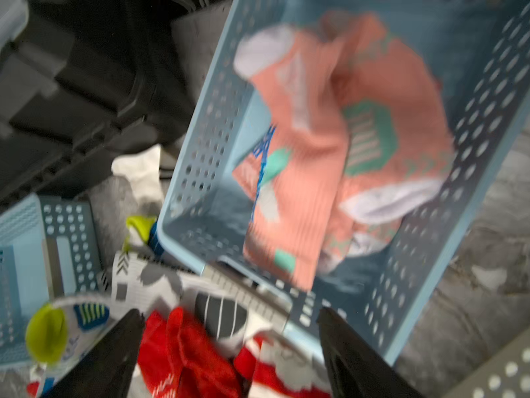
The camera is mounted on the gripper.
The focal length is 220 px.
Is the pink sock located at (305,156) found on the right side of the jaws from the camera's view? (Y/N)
Y.
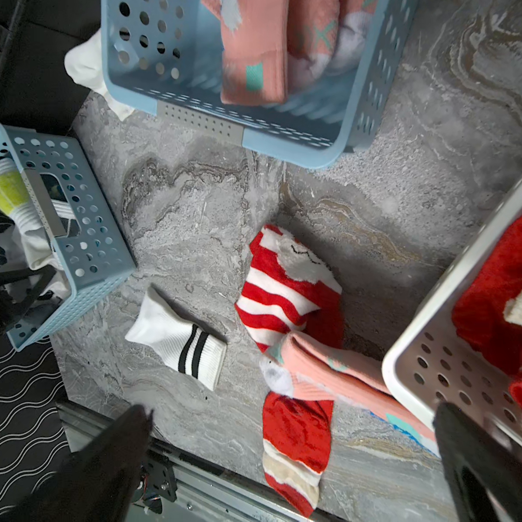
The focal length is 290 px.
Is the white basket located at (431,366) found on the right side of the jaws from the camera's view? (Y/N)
Y.
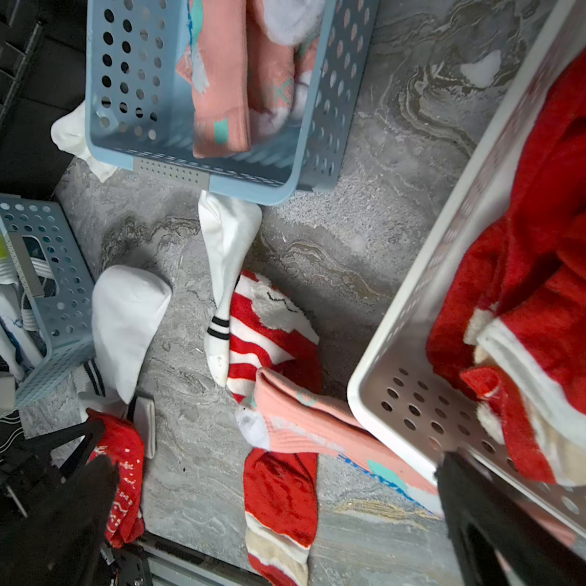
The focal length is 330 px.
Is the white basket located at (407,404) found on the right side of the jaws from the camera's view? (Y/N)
Y.
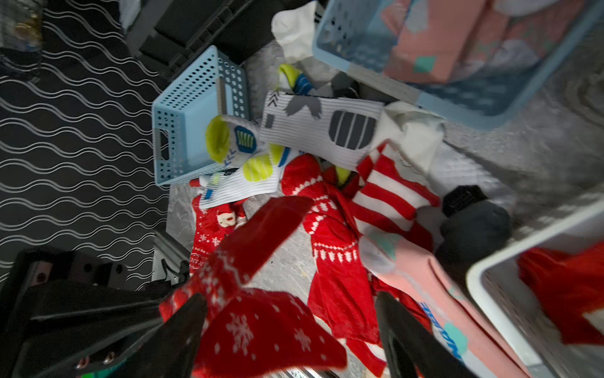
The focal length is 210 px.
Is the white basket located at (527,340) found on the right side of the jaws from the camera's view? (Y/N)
Y.
